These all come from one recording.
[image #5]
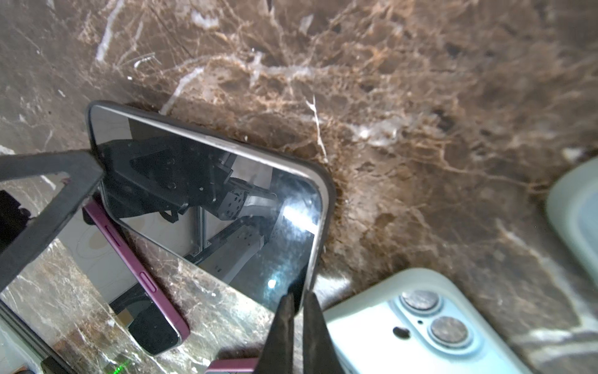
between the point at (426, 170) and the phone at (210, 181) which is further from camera the phone at (210, 181)
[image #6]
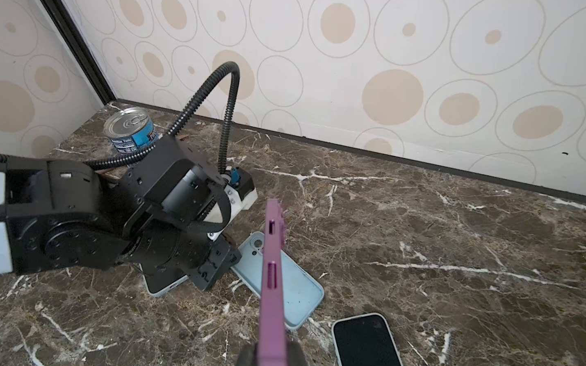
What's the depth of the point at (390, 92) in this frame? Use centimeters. about 52.6 centimeters
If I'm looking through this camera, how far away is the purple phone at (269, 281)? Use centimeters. about 10.4 centimeters
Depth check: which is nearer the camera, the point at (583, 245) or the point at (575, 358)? the point at (575, 358)
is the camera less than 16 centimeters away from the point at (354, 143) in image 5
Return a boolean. true
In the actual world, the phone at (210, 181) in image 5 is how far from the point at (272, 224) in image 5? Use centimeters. about 3.6 centimeters
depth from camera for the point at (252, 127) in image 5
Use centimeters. about 9.8 centimeters
